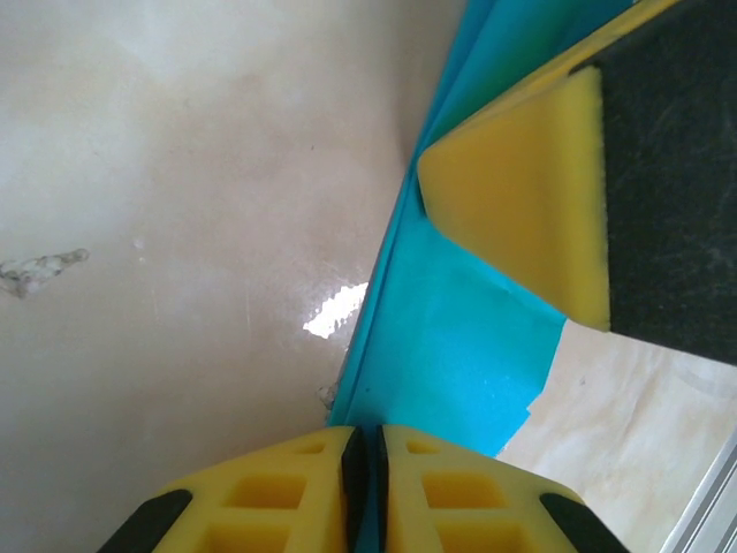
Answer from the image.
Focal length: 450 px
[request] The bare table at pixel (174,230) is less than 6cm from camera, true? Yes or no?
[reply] no
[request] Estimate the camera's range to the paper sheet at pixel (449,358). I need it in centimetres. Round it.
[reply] 10cm
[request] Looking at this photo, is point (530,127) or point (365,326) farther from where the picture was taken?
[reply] point (365,326)
